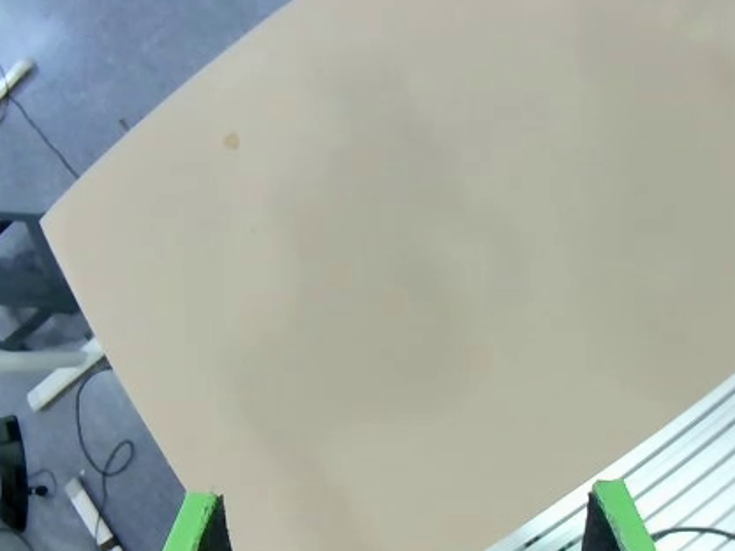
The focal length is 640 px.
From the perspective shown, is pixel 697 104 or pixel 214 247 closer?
pixel 697 104

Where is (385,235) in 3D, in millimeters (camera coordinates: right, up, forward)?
(17, 40, 629)

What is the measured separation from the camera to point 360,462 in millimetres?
608

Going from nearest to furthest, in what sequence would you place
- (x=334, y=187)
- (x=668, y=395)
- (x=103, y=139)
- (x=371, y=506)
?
(x=668, y=395), (x=371, y=506), (x=334, y=187), (x=103, y=139)

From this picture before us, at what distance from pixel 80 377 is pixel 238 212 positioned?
130.0cm

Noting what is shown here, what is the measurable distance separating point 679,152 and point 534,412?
29.6 cm

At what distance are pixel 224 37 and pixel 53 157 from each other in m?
0.649

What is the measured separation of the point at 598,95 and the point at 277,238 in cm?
35.7

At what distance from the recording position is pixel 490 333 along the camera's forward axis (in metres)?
0.595

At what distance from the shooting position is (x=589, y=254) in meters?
0.583

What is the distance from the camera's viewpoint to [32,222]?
169.7cm

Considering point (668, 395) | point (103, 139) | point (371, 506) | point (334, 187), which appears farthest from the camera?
point (103, 139)

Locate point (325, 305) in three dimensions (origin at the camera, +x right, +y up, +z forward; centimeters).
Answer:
(-4.2, -2.9, 63.4)

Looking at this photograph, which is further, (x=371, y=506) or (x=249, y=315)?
(x=249, y=315)

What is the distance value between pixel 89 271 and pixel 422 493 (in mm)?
450

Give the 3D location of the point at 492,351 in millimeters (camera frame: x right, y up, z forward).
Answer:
(118, -71, 593)

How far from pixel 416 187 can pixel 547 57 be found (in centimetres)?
19.3

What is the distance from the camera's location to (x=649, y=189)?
57.7 cm

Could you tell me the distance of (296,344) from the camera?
0.636 m

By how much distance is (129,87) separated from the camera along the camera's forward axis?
1.776 m

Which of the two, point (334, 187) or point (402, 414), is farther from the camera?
point (334, 187)

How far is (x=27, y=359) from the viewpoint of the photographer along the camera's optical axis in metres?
1.430

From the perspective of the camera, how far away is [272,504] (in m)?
0.622
